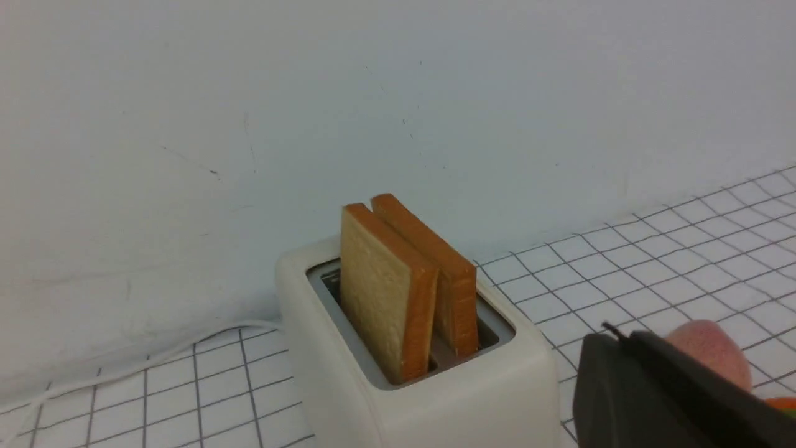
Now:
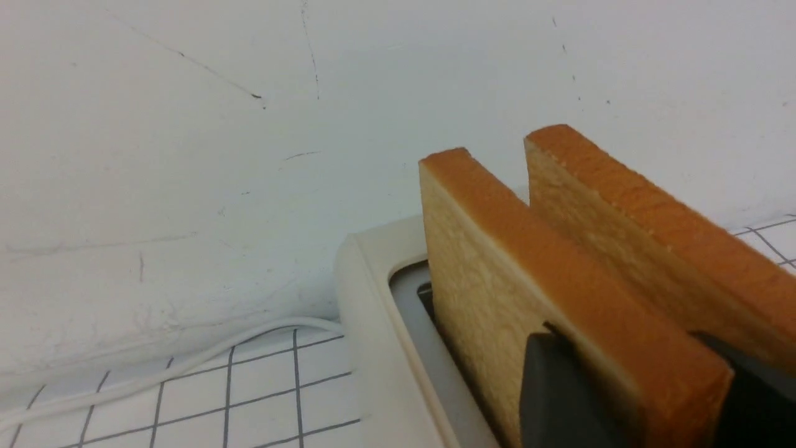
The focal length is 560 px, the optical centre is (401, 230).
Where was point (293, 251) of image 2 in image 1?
[237, 272]
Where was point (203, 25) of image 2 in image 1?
[180, 130]
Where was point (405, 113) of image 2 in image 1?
[311, 178]
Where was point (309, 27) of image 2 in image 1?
[248, 128]
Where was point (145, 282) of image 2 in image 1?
[131, 299]
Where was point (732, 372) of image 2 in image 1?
on the gripper
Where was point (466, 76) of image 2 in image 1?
[348, 154]
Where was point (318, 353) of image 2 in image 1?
[258, 341]
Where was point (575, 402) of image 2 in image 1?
on the gripper
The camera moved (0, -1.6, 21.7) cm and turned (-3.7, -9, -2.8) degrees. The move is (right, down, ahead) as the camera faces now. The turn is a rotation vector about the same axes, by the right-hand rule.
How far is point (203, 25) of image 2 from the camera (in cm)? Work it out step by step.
In image 1: (180, 130)
Lens distortion: small
With the camera's turn undone = (180, 130) rotated by (3.7, 9, 2.8) degrees = (280, 89)
Disparity in x = 280 - 203 = 77 px
Pixels from centre = 280 - 401 = -121 px
Depth = (focal length * move right - pixels from centre * move ahead) / disparity = (560 * 0 - (-121) * 21.7) / 77 = (0 - (-2625.7)) / 77 = 2625.7 / 77 = 34.1 cm
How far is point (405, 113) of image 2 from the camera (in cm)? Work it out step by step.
In image 1: (311, 178)
Lens distortion: small
With the camera's turn undone = (311, 178) rotated by (3.7, 9, 2.8) degrees = (403, 140)
Disparity in y = 140 - 113 = 27 px
Pixels from centre = 140 - 230 = -90 px
Depth = (focal length * move down - pixels from centre * move ahead) / disparity = (560 * (-1.6) - (-90) * 21.7) / 27 = (-896 - (-1953)) / 27 = 1057 / 27 = 39.1 cm
